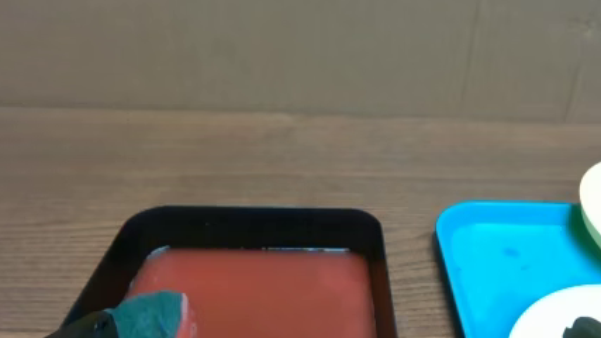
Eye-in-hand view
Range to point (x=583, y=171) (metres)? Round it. I'd say 0.47 m.
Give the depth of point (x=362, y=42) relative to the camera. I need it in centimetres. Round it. 57 cm or so.
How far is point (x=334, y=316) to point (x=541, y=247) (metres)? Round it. About 0.19 m.
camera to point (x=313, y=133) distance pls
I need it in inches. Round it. That's 22 in.
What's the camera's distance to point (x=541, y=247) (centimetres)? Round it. It's about 36 cm away.
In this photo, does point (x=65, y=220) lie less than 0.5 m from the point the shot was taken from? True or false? True
